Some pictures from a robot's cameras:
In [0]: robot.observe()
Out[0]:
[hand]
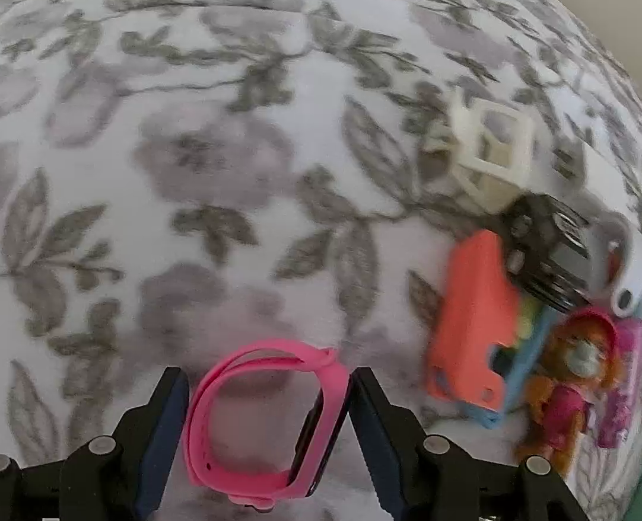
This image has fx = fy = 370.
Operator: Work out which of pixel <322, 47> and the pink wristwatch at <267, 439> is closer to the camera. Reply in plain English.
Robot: The pink wristwatch at <267, 439> is in front.
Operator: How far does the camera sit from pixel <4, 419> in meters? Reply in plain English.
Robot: Around 0.101 m.
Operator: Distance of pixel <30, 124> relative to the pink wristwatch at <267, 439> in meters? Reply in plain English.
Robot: That's roughly 0.197 m.
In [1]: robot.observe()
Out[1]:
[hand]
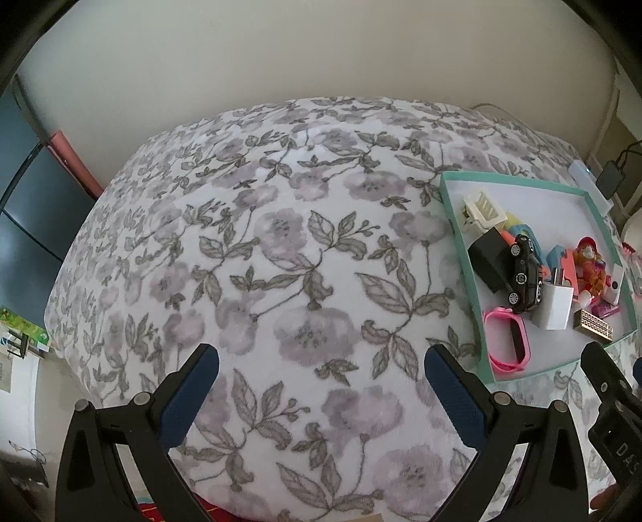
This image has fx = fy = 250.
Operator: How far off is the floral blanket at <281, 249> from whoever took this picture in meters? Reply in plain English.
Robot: The floral blanket at <281, 249> sits about 0.271 m away.
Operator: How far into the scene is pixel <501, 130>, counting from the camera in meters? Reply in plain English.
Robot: I'd say 0.313 m.
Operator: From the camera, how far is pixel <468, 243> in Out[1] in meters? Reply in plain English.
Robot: Around 0.228 m.
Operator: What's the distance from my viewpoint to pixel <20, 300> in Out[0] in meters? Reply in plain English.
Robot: I'd estimate 0.118 m.
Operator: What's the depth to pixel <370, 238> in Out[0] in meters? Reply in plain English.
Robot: It's 0.152 m away.
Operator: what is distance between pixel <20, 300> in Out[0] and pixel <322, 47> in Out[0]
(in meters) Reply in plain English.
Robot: Roughly 0.200 m.
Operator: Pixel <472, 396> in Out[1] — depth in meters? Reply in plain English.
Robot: That's 0.065 m.
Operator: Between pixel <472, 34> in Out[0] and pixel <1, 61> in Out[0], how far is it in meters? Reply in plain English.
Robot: I get 0.321 m.
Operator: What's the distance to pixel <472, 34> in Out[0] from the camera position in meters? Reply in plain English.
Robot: The camera is 0.194 m from pixel <472, 34> in Out[0].
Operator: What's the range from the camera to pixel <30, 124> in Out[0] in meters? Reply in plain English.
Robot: Close to 0.140 m.
